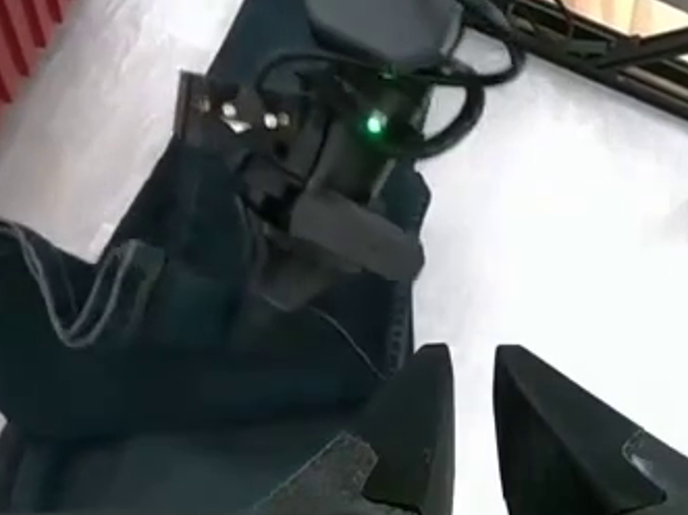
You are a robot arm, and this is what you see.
tool tip to the denim @ (169, 414): 38.3 cm
